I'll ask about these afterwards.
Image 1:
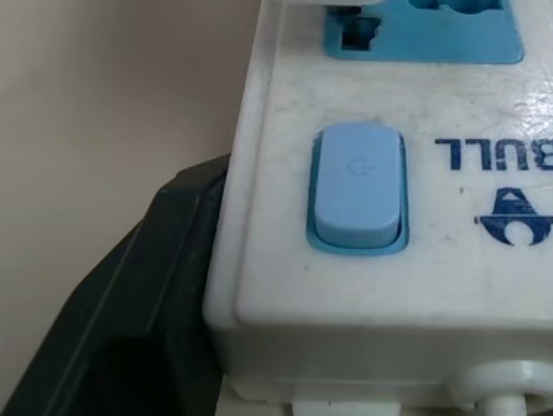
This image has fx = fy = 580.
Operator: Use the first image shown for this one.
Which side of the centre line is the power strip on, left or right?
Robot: right
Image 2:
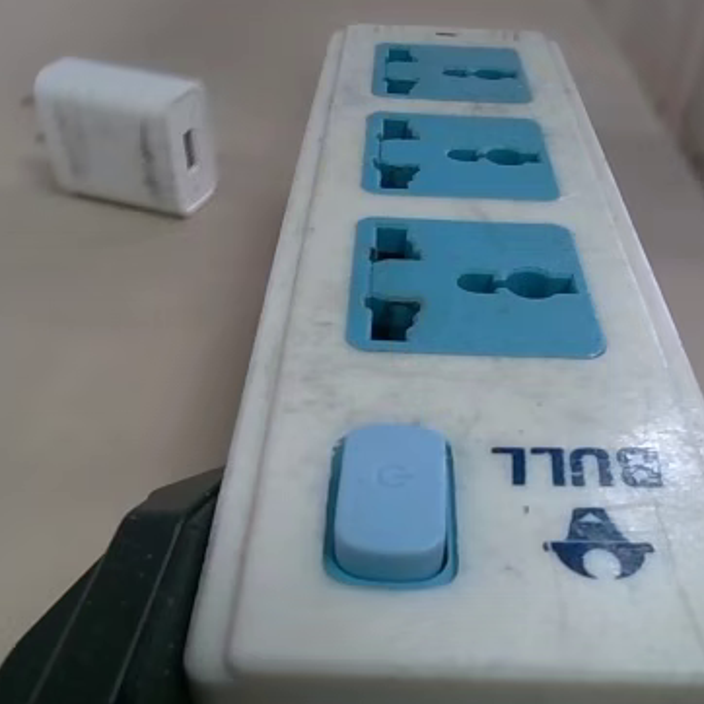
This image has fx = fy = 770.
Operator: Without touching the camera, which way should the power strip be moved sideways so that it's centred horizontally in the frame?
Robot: left
